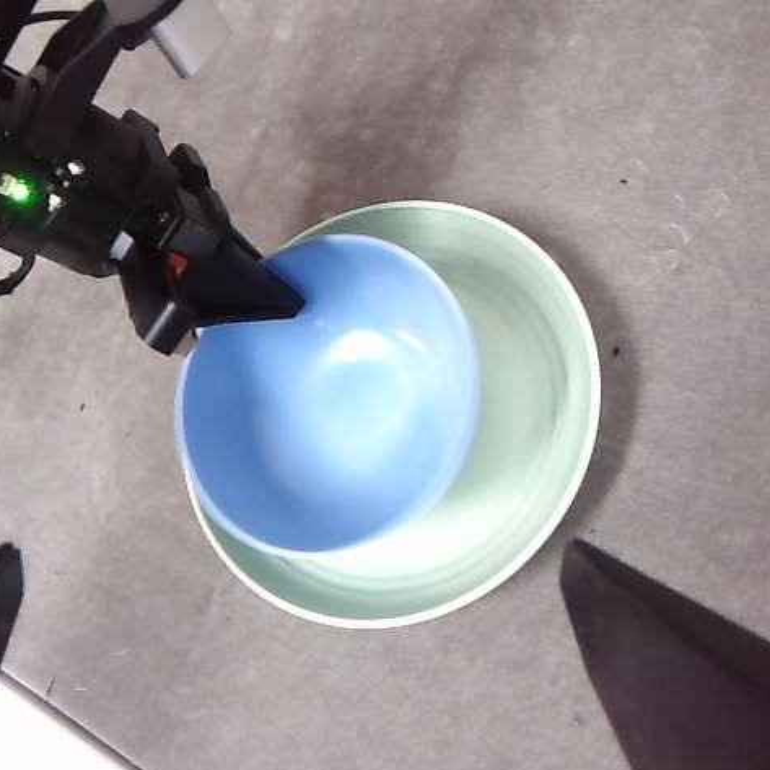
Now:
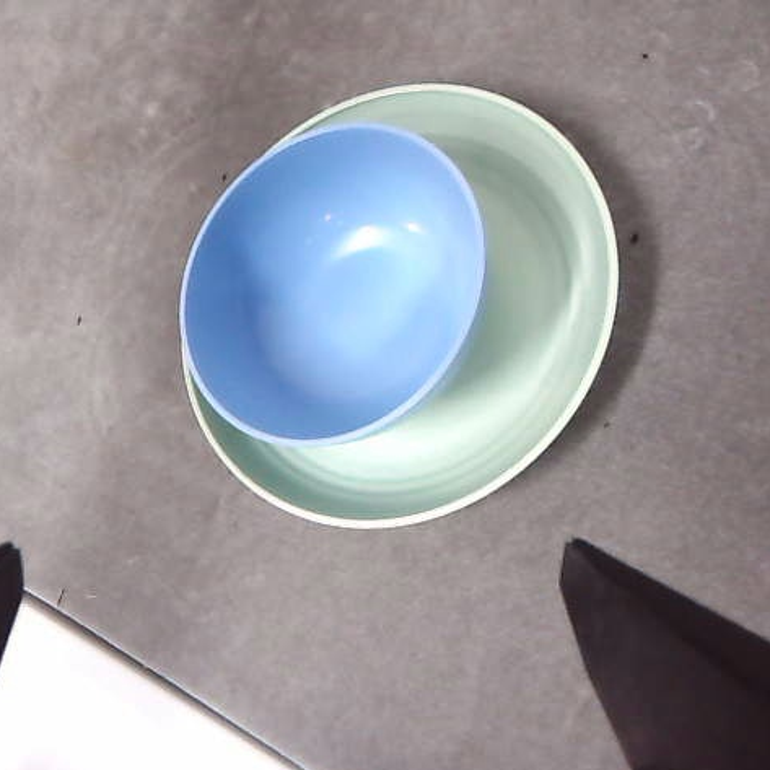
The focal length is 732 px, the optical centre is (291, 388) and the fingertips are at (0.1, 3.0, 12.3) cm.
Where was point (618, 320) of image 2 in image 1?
[602, 429]
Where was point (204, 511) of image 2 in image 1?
[197, 604]
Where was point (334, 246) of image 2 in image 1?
[329, 355]
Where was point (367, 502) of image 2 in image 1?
[358, 600]
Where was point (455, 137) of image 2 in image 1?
[447, 251]
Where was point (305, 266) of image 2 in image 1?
[301, 371]
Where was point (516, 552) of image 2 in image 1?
[506, 656]
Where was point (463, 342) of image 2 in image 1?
[453, 455]
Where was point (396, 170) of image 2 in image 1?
[388, 283]
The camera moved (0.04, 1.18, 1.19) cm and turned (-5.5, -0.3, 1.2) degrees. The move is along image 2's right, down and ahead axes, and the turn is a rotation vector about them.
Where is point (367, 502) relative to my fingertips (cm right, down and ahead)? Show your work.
Match in image 1: (358, 600)
Lens distortion: small
Without the rotation = (358, 600) rotated by (5.5, 0.3, -1.2) degrees = (364, 524)
Parallax in y = 524 - 502 = 22 px
Pixels from centre = 524 - 388 = 136 px
Depth = (focal length * move down - pixels from centre * move ahead) / parallax = (732 * 1.18 - 136 * 1.19) / 22 = (863.76 - 161.84) / 22 = 701.92 / 22 = 31.9 cm
Right of the camera = (x - centre x) * depth / focal length = (367 - 291) * 31.9 / 732 = 3.3 cm
Down from the camera = (y - centre y) * depth / focal length = (502 - 388) * 31.9 / 732 = 5.0 cm
Offset = (right, down, depth) - fingertips = (3.3, 5.0, 31.9) - (0.1, 3.0, 12.3) = (3.2, 2.0, 19.6) cm
Between the fingers? no
